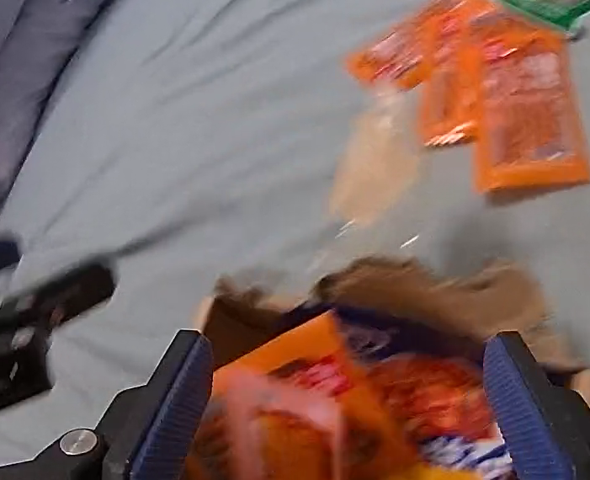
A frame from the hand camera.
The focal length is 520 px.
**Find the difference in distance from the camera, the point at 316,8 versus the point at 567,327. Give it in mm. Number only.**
228

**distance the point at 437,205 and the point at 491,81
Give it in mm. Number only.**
83

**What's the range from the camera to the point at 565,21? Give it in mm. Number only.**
275

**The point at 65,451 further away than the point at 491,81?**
No

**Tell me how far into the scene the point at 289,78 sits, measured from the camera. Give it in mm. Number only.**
397

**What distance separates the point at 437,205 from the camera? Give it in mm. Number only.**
269

